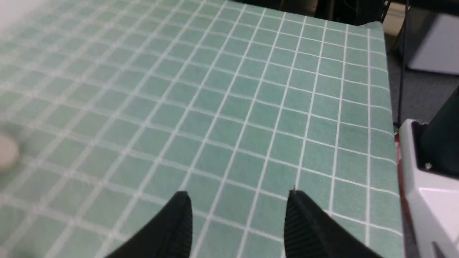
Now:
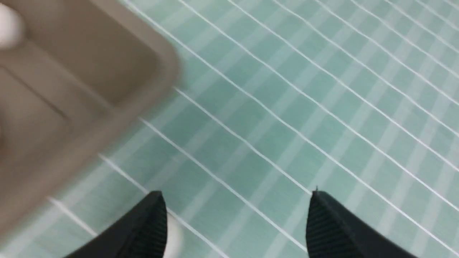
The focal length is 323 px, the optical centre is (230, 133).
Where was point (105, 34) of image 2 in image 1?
out of view
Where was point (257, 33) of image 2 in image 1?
[123, 91]
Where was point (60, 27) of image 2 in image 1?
out of view
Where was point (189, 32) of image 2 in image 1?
[58, 111]
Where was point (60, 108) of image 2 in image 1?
out of view
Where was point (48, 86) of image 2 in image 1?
out of view
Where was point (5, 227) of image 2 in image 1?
out of view
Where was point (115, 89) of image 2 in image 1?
out of view
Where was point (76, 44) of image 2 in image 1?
out of view
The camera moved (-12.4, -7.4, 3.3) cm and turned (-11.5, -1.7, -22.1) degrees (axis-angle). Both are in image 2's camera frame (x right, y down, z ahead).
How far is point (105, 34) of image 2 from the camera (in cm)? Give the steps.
Same point in image 1: out of view, so can't triangulate
Depth: about 27.1 cm
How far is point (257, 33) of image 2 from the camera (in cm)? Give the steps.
Same point in image 1: (123, 91)
Lens distortion: small
Without the rotation = (123, 91) rotated by (11.5, 1.7, 22.1) degrees = (165, -14)
Disparity in x = 165 - 257 = -92 px
Pixels from centre = 165 - 230 = -65 px
Depth = (focal length * move right - pixels from centre * move ahead) / disparity = (323 * (-12.4) - (-65) * 3.3) / (-92) = (-4005.2 - (-214.5)) / (-92) = -3790.7 / (-92) = 41.2 cm
